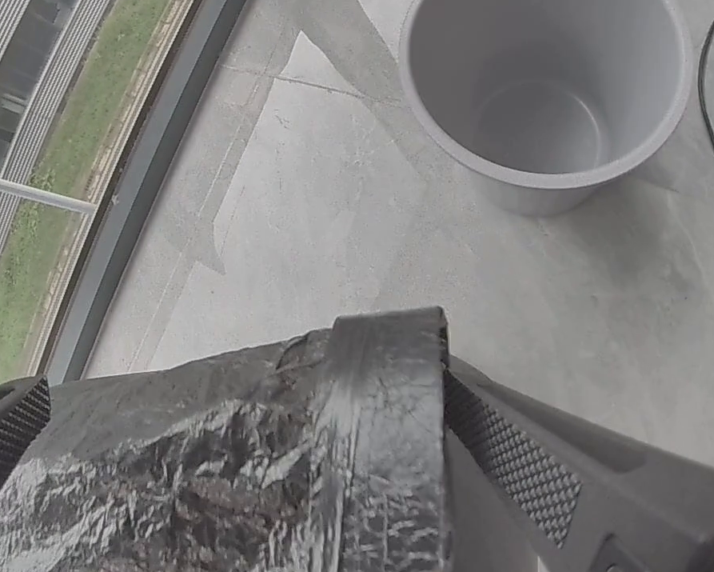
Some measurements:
> which of the surface at 516,127 and the surface at 228,207 does the camera see from farther away
surface at 228,207
> How far does the surface at 20,126 lie from the point of view of this shot? I need it in mm. No need to be exact. Just the number.
442
> From the camera's point of view, is the surface at 273,99 more than 1000 mm away? Write 1 for yes and 0 for no.
0
> Guess how far the surface at 45,177 is from the lens. I need it in mm. No need to be exact. Just the number.
526
> Could you estimate how far the surface at 207,18 is from the camera? I need it in mm. No need to be exact. Just the number.
613
> Distance, the surface at 20,126 to the surface at 73,174? I need it in mm. No need to be exact. Just the number.
138
> Depth of the surface at 73,174 from the viewer? I need it in mm. No need to be exact. Just the number.
572
